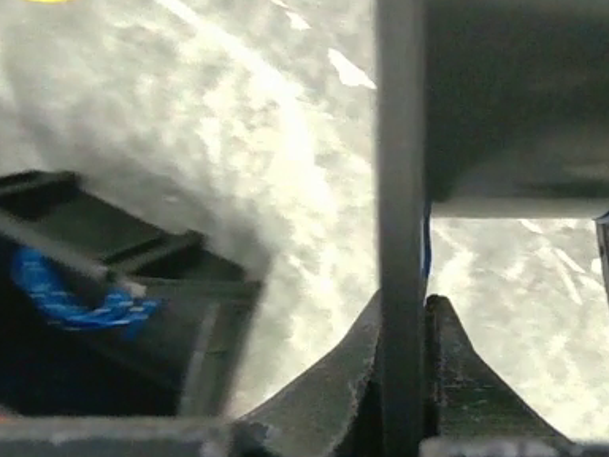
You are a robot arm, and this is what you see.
Camera-to-surface at [21, 205] range, in mm? Reply in plain English.
Its depth is about 403 mm.

Camera-to-surface at [543, 362] range, in mm? Reply in plain English.
Its depth is about 350 mm.

Camera-to-surface at [38, 360] range, in mm? Reply in plain English.
Its depth is about 457 mm.

Camera-to-surface at [516, 427] range, in mm? Reply in plain English.
Its depth is about 76 mm.

